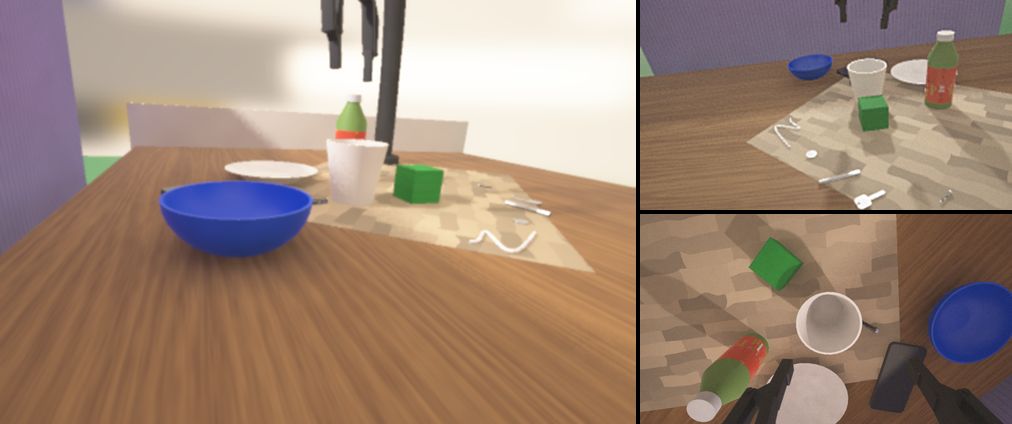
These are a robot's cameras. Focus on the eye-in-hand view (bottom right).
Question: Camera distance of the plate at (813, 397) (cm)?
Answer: 37.8 centimeters.

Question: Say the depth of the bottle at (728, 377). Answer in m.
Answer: I'd say 0.226 meters.

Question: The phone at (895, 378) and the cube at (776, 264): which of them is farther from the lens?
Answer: Looks like the phone.

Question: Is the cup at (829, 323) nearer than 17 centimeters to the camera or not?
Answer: No.

